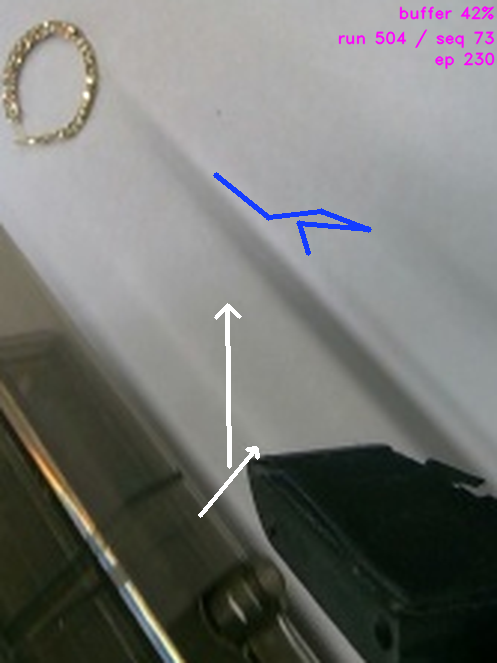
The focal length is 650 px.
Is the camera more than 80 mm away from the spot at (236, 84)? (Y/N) Y
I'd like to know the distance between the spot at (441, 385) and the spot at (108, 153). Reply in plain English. Close to 130 mm.
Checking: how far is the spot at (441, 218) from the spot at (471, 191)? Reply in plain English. Somewhere around 10 mm.
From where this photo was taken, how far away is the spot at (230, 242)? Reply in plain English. It's roughly 195 mm from the lens.
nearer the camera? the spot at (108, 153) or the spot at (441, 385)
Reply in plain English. The spot at (441, 385), it seems.
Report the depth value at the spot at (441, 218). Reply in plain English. Close to 165 mm.
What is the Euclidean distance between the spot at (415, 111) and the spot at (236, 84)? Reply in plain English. Around 55 mm.
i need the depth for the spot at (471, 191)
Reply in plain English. About 161 mm from the camera.
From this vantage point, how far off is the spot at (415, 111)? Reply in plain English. That's 165 mm.
